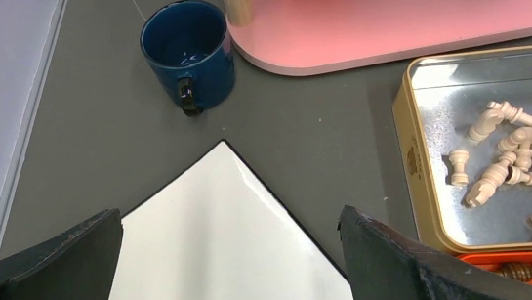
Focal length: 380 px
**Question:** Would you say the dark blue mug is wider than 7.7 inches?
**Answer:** no

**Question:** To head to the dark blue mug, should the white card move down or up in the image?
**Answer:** up

